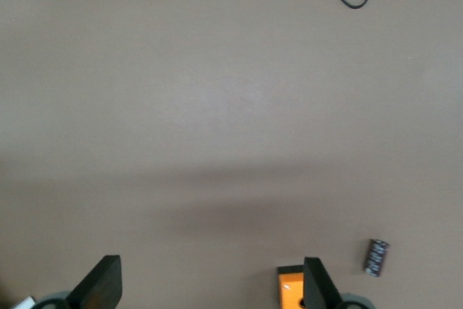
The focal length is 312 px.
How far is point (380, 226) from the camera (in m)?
0.579
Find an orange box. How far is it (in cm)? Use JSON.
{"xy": [292, 295], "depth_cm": 52.3}
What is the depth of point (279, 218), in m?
0.572
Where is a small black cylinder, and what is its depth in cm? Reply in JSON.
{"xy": [376, 256], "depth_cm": 56.2}
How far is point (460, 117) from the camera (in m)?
0.567
